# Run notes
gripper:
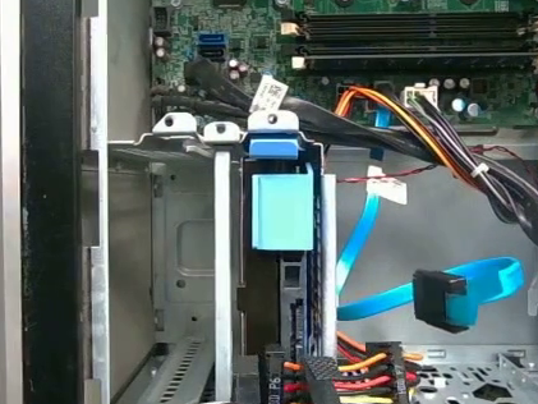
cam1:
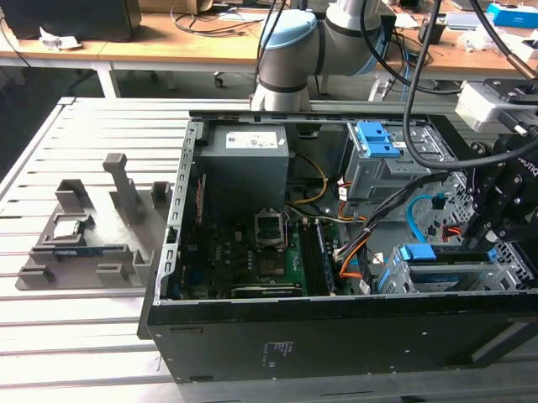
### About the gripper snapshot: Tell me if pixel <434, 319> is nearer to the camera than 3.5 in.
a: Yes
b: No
b

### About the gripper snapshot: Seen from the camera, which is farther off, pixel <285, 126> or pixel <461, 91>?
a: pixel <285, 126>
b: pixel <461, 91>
b

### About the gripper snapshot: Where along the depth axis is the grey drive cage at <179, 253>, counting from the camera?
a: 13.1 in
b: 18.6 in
a

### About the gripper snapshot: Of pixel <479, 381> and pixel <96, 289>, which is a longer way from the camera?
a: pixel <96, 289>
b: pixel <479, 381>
b

